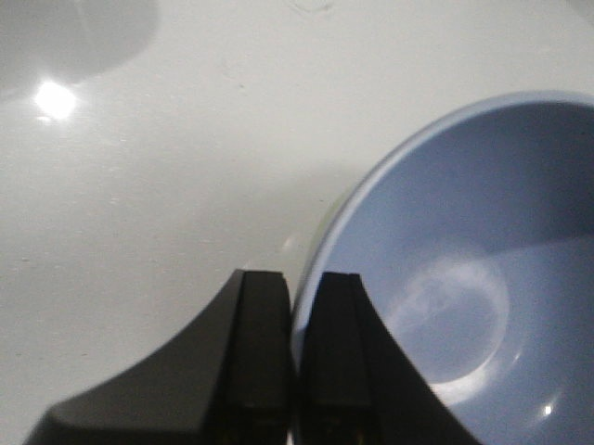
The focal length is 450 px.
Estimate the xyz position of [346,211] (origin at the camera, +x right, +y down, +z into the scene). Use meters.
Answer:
(0.013, 0.003, 0.123)

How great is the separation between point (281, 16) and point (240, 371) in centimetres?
30.6

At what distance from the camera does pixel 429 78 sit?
13.69 inches

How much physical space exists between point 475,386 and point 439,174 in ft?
0.263

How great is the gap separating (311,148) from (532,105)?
199 mm

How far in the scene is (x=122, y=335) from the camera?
0.269 meters

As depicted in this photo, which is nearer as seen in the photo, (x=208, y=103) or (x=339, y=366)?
(x=339, y=366)

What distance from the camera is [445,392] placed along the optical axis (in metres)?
0.163

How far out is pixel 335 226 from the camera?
0.123 meters

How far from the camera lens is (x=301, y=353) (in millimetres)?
96

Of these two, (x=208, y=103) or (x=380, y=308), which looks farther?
(x=208, y=103)

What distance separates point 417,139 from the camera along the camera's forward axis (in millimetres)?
128

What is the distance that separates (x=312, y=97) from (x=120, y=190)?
0.145 meters

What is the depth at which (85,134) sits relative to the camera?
0.290 meters

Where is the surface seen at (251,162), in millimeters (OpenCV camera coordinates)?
(-31, -27, 307)

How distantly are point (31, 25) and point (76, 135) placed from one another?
0.270 feet

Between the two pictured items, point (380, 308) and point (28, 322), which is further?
point (28, 322)

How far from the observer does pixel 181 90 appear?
12.16 inches

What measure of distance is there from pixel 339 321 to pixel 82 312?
0.732 ft

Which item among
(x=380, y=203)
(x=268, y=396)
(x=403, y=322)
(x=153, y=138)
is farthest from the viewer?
(x=153, y=138)

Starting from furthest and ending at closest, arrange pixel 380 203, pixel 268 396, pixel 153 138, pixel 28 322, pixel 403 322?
pixel 153 138
pixel 28 322
pixel 403 322
pixel 380 203
pixel 268 396

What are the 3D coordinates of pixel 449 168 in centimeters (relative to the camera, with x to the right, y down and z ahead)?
(4.7, -1.0, 14.1)

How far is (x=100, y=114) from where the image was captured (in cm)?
29.5
